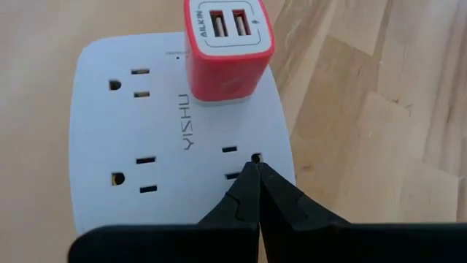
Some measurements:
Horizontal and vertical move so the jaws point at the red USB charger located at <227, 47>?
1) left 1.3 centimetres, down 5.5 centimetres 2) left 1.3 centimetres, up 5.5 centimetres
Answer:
2
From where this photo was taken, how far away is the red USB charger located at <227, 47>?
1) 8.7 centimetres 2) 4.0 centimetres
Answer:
1
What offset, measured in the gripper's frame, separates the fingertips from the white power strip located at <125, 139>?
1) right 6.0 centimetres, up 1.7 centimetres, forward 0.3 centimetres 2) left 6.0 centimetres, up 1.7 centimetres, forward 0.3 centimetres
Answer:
2
